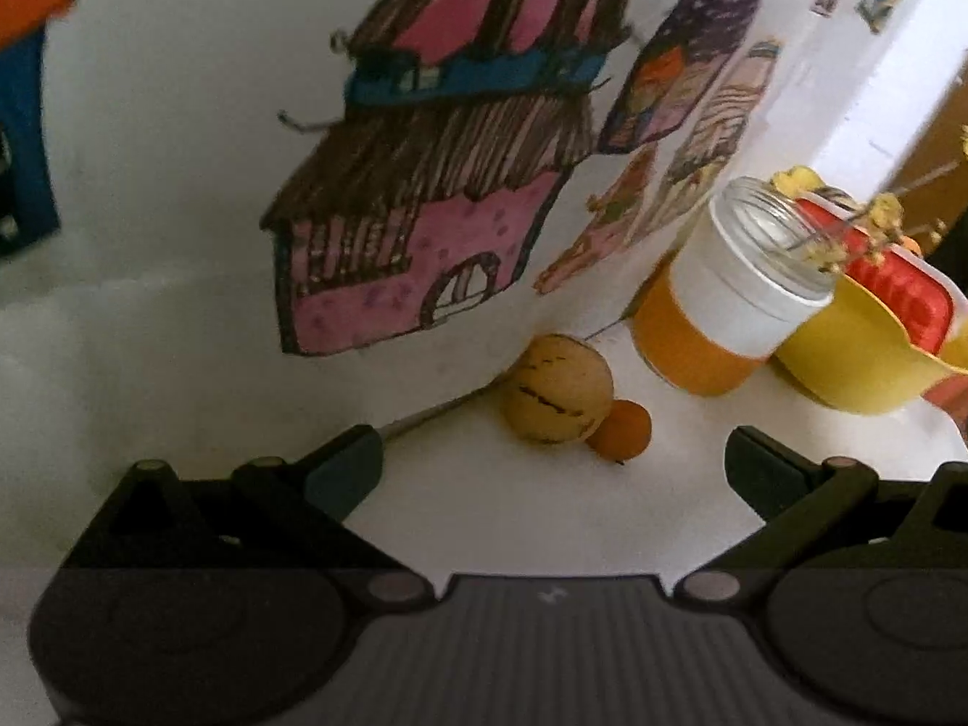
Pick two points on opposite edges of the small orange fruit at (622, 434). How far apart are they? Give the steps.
Actual span ~ 3.0 cm
Opposite edges: (604, 459), (643, 406)
Span in pixels = sqrt((643 - 604)**2 + (459 - 406)**2) = 66 px
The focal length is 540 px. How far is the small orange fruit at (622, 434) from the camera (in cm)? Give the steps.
Depth = focal length * actual span / span in pixels = 540 * 3.0 / 66 = 24.5 cm
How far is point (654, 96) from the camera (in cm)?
13.4
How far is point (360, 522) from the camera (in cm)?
17.4
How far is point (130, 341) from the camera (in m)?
0.080
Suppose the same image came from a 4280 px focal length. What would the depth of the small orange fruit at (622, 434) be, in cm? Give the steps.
Depth = focal length * actual span / span in pixels = 4280 * 3.0 / 66 = 194.5 cm
